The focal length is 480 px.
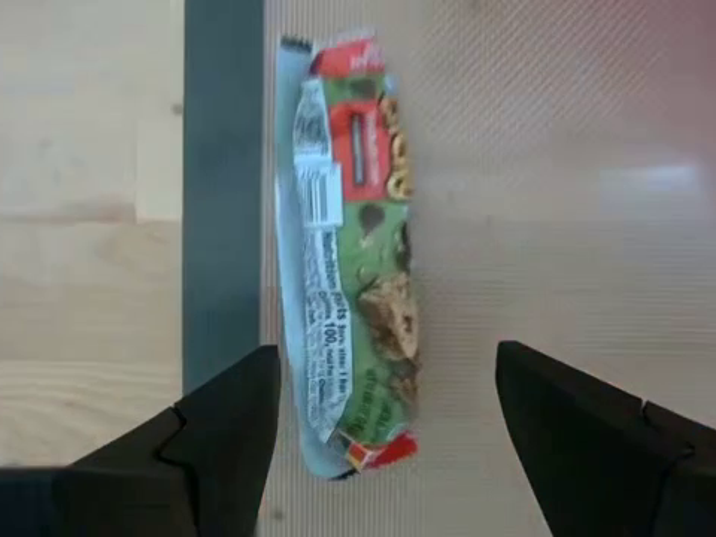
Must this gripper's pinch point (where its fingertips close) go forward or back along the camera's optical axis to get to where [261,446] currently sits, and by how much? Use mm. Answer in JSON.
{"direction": "back", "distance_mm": 22}

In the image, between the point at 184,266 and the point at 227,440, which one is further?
the point at 184,266

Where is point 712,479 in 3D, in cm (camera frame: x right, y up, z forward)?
(3.8, -2.3, 5.2)

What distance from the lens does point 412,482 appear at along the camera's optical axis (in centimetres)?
17.3

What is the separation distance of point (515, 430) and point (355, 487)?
0.095 meters

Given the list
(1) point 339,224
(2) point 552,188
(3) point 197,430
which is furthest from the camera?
(2) point 552,188

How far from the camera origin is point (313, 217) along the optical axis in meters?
0.151

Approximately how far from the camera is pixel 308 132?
0.150 meters

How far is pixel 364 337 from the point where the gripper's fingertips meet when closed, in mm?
45

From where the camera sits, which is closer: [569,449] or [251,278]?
[569,449]

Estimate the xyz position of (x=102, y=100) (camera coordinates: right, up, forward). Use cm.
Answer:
(-9.0, 5.9, 16.5)

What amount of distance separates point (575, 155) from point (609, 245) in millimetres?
34

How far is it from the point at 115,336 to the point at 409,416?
10.6cm

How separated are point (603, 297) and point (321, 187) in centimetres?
10.8

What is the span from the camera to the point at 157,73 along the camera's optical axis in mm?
166

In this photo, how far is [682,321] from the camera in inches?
6.91

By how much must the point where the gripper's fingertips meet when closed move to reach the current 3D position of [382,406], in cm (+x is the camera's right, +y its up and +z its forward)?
(0.2, -2.4, 4.5)

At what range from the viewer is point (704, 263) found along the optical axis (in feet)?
0.574

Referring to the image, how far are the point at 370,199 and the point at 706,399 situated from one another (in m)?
0.142

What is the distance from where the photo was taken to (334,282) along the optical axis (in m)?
0.152

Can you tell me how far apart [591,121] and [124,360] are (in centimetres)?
18.5

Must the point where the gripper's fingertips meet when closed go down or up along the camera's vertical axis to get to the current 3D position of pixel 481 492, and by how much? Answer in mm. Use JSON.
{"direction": "down", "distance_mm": 61}

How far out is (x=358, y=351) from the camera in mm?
154

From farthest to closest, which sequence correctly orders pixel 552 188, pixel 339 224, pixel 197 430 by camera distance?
1. pixel 552 188
2. pixel 339 224
3. pixel 197 430

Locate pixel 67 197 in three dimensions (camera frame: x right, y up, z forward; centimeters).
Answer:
(-10.2, 2.5, 16.6)

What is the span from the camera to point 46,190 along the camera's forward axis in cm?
16.5

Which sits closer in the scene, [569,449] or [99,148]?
[569,449]
